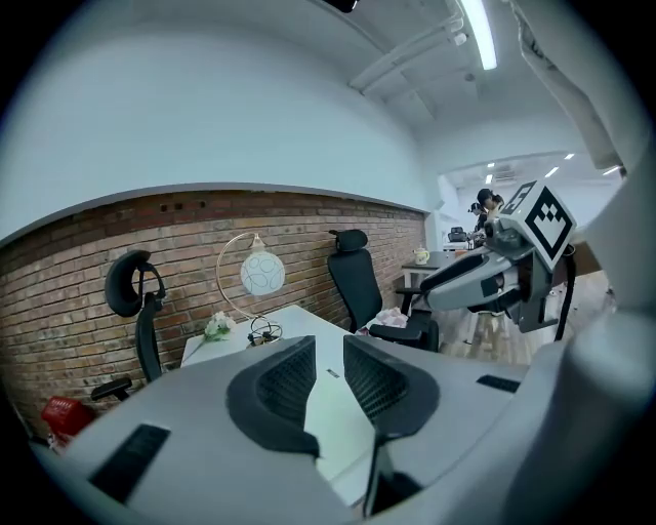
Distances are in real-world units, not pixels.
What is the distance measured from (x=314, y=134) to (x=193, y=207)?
2.760 ft

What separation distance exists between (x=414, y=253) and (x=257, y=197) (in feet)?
4.948

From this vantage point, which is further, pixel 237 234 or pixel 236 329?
pixel 237 234

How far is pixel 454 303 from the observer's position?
133mm

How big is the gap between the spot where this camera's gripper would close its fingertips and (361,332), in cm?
78.6

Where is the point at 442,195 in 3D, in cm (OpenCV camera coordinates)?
(203.1, -120.6, 230.5)

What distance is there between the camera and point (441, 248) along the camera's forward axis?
257.1 centimetres

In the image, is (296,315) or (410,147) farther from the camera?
(410,147)

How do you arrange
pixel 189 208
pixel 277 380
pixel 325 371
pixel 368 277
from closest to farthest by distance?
pixel 277 380 < pixel 325 371 < pixel 189 208 < pixel 368 277

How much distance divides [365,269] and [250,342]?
0.851 metres

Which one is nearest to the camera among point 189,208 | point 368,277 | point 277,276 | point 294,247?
point 277,276

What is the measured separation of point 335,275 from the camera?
2.824 feet

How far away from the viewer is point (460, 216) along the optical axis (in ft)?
13.786

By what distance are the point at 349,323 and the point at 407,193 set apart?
5.523 feet

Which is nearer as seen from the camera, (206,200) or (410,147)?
(206,200)

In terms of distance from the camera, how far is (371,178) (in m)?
1.232

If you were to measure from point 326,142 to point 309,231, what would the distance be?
64.5cm

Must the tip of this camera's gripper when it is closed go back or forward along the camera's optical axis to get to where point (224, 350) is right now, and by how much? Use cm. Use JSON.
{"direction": "forward", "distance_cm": 36.1}

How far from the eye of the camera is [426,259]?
1.488 m

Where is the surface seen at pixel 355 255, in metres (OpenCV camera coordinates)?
(0.178, -0.043, 1.068)

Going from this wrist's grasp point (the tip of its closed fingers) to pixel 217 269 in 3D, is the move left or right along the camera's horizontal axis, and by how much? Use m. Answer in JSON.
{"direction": "left", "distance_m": 0.330}

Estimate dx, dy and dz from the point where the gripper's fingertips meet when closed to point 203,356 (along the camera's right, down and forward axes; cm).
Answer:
(-47.4, 29.6, 31.4)

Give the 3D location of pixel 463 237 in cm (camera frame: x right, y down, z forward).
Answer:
(356.0, -65.5, 332.8)

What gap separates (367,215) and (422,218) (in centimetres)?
172.7

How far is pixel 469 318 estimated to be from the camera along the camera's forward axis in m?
1.482

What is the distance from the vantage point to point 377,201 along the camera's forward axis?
1343 millimetres

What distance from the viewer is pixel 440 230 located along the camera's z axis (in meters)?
2.530
